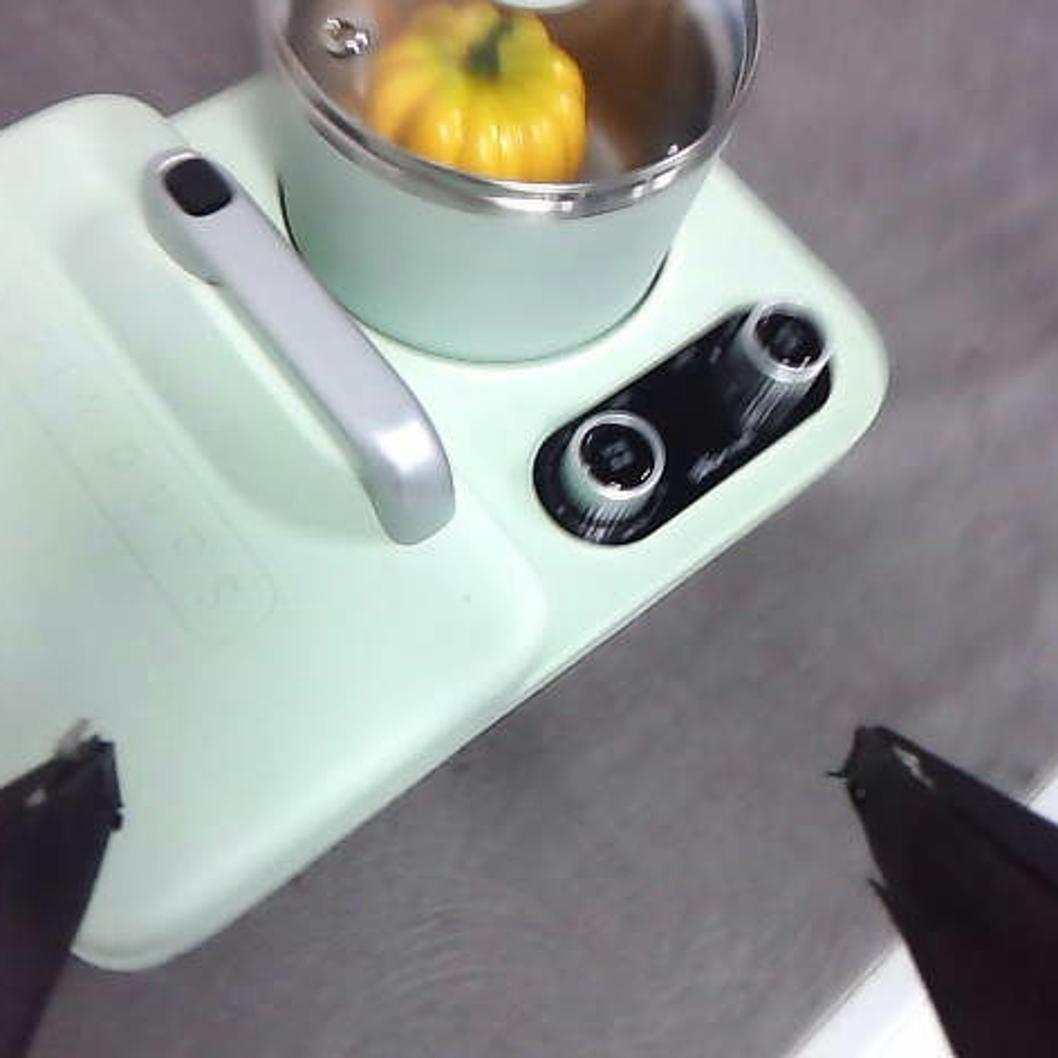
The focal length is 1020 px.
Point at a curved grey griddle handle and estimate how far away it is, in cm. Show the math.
Pixel: (303, 341)
Edges: (159, 153), (446, 523)
Apparent span = √((446 - 159)² + (523 - 153)²) = 468 px
Real span ≈ 14.0 cm
Depth = focal length · real span / apparent span = 1020 · 14.0 / 468 = 30.5 cm
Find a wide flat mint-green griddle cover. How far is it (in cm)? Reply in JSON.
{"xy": [90, 498], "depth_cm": 30.5}
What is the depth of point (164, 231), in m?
0.322
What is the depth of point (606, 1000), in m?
0.348
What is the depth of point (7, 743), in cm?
27.7
